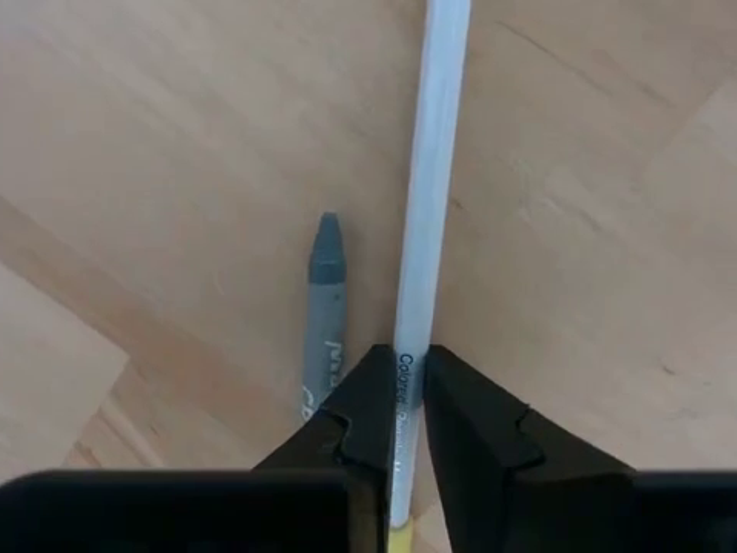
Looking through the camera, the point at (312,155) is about 8.3 cm away.
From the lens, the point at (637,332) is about 8.8 cm away.
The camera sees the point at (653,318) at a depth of 8.7 cm.
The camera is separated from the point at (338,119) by 8.1 cm.
